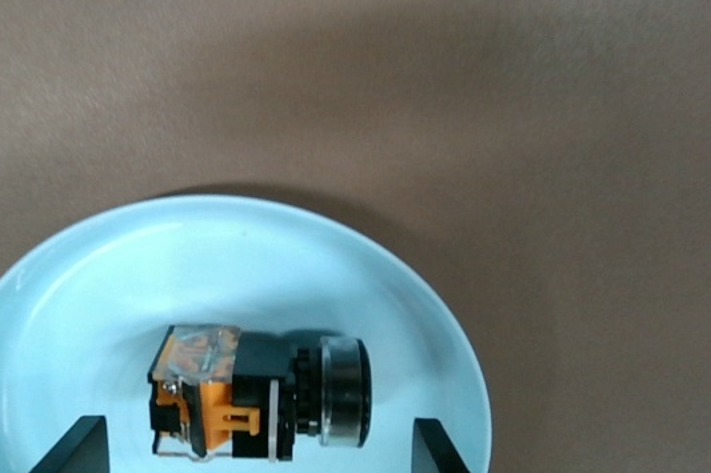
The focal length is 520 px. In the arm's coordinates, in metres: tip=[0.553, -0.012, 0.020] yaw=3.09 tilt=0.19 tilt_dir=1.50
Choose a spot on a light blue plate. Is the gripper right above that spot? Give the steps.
Light blue plate: pixel (62, 341)
Where the gripper would land: (259, 446)
Error right in the picture ≈ -0.069 m
Error up in the picture ≈ 0.026 m
Picture right, in the arm's axes = (cos(yaw), sin(yaw)) = (cos(3.09), sin(3.09)) = (-0.999, 0.052)
Picture up, in the arm's axes = (-sin(yaw), cos(yaw)) = (-0.052, -0.999)
Move = error right × picture right + error up × picture up = -0.069 × (-0.999, 0.052) + 0.026 × (-0.052, -0.999) = (0.068, -0.030) m
Goal = tip + move = (0.553, -0.012) + (0.068, -0.030) = (0.621, -0.042) m
Distance to move = √(0.068² + (-0.030)²) = 0.074 m
Lined up (within 0.02 m)? 0.074 ≥ 0.02, so no
